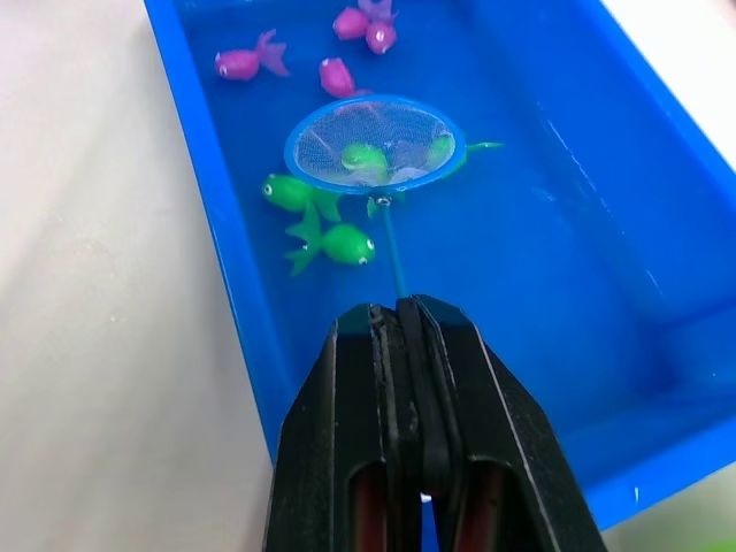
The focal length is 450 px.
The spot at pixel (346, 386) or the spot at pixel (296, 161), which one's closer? The spot at pixel (346, 386), it seems.
